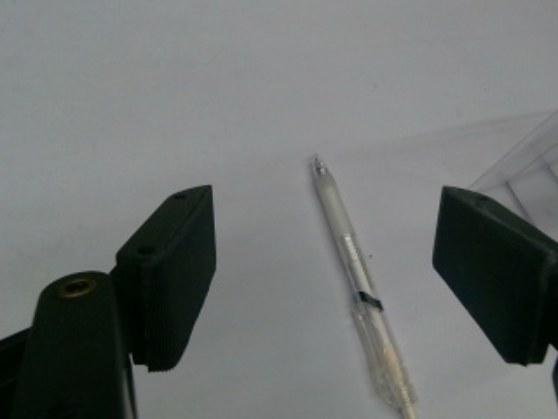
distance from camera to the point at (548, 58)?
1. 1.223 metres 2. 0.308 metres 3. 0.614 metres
2. 0.308 metres
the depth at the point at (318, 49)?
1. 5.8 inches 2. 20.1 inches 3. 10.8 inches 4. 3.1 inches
3. 10.8 inches
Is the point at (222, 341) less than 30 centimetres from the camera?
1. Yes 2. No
1. Yes
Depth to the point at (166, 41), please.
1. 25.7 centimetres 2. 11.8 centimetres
1. 25.7 centimetres
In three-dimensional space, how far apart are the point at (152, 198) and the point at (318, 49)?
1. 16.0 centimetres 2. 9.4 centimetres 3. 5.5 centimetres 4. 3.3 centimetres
1. 16.0 centimetres
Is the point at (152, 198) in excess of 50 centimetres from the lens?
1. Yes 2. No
2. No
